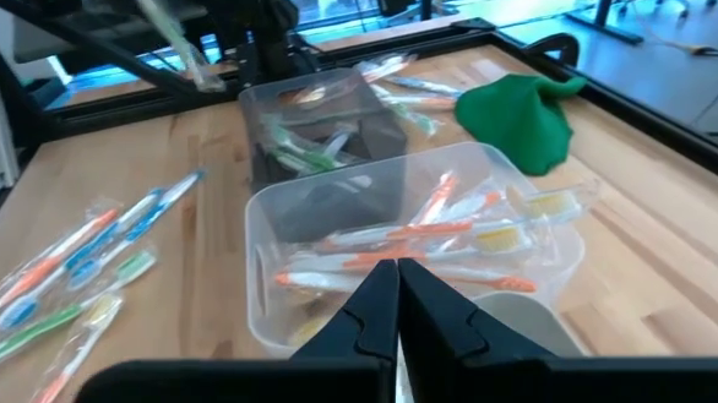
Operator: How much farther from the camera is the surface at (146, 87) than the surface at (397, 196)?
Robot: 32.7 centimetres
Operator: How much farther from the camera is the surface at (324, 179) than the surface at (370, 301)?
Robot: 24.0 centimetres
Operator: How much farther from the camera is the surface at (539, 22) than the surface at (451, 250)?
Robot: 318.5 centimetres
Operator: Please tell me the depth of the surface at (213, 137) as seen from the camera.
Robot: 53.7 centimetres
